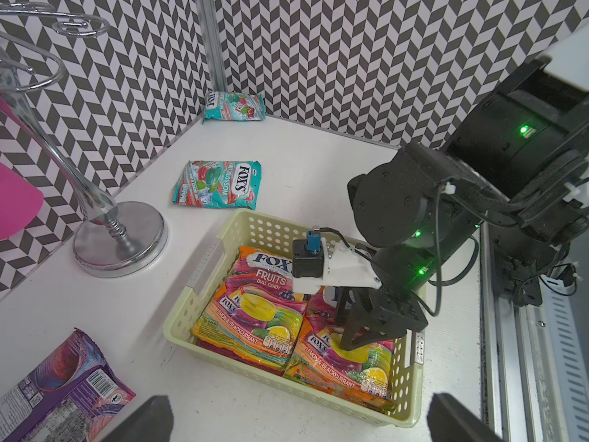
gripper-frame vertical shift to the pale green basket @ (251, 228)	down by 3.5 inches
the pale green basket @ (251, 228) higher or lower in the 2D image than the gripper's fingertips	higher
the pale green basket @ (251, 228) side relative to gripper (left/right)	left
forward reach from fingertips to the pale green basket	13.4 inches
